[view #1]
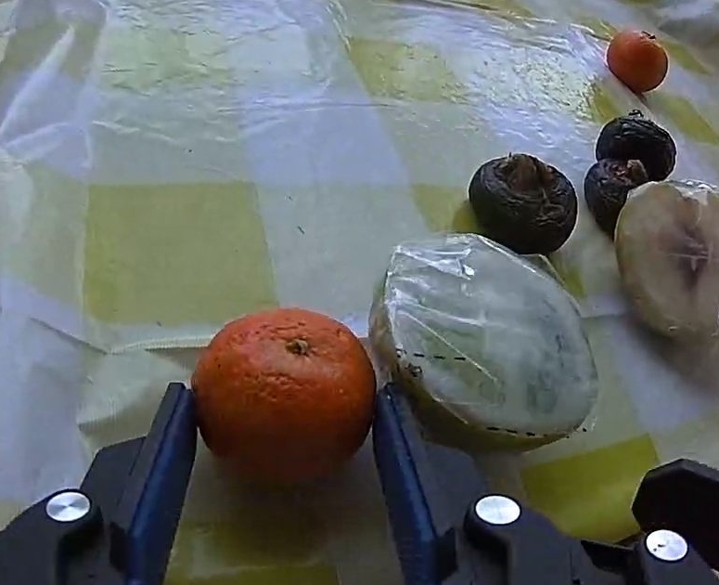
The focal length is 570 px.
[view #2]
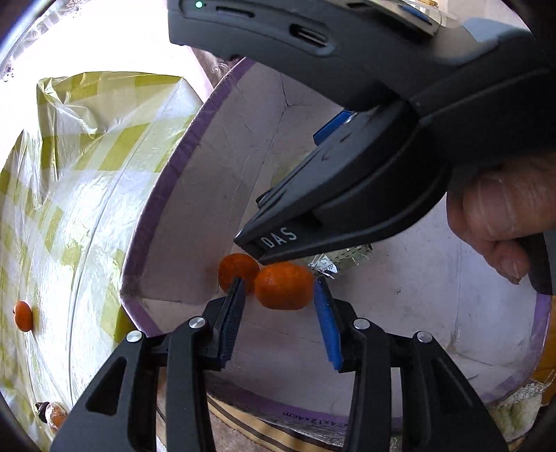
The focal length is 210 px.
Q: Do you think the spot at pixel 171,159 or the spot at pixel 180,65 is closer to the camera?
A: the spot at pixel 171,159
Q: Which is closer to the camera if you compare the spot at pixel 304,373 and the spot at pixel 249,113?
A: the spot at pixel 304,373
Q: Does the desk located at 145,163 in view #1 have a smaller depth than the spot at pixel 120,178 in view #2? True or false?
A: false
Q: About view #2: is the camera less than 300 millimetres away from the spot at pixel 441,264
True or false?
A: true
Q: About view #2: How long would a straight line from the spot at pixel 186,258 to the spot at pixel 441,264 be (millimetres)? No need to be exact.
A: 227 millimetres
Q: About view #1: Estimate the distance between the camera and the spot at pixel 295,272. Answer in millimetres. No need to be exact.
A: 174 millimetres
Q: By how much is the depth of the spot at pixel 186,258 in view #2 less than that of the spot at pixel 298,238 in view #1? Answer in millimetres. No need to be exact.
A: 39 millimetres
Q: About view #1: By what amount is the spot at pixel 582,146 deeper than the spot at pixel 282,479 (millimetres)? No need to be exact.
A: 157 millimetres
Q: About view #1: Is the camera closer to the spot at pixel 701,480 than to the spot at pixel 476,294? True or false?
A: true
